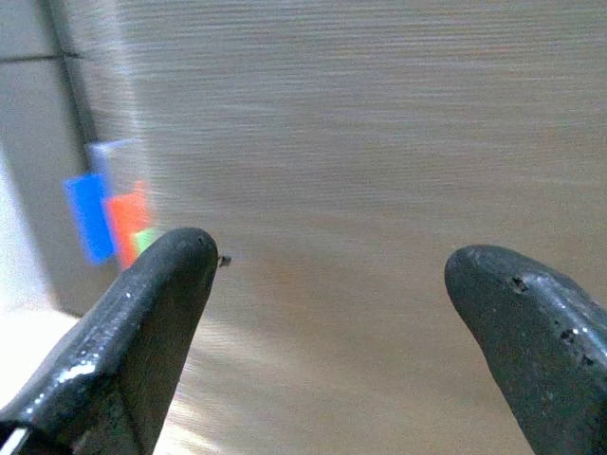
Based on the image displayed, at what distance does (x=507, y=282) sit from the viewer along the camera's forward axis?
7.4 centimetres

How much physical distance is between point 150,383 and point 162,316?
11mm

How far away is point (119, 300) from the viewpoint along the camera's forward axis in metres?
0.066

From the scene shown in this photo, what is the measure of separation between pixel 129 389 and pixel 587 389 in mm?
70

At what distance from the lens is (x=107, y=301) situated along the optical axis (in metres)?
0.066

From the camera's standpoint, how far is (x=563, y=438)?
6.5cm

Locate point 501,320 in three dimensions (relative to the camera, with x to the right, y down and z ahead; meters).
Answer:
(0.041, 0.020, 0.078)

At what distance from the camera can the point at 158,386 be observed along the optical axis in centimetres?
7.0

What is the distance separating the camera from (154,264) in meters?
0.075

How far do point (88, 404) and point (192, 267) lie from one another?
3.6 cm

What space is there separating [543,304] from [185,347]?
7.2 cm

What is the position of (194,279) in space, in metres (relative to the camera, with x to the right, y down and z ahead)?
(-0.024, 0.013, 0.087)

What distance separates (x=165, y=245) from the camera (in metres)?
0.085

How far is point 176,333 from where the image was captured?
7.7 centimetres

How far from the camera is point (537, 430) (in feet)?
0.233

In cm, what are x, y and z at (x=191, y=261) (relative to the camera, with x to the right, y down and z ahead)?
(-2.4, 0.9, 8.5)

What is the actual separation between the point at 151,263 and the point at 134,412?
27 mm
